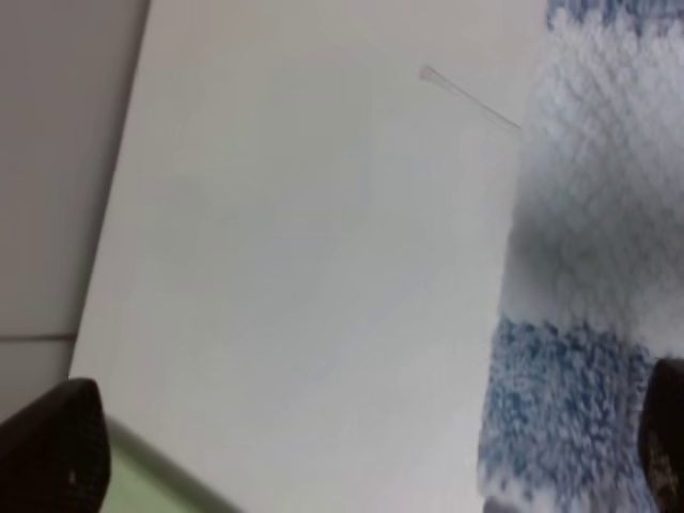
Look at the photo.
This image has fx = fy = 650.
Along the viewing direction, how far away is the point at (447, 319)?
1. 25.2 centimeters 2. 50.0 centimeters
1
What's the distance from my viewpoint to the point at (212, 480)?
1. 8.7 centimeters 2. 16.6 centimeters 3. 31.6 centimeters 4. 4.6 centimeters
3
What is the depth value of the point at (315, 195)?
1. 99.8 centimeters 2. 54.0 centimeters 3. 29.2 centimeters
3
